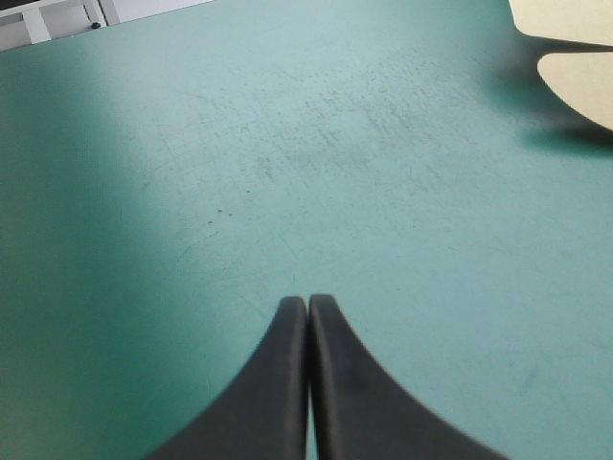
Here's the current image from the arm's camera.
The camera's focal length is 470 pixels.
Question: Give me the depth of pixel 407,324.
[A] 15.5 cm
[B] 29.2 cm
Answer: [B] 29.2 cm

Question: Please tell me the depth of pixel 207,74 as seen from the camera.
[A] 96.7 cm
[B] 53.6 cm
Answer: [B] 53.6 cm

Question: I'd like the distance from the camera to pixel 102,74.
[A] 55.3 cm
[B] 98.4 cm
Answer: [A] 55.3 cm

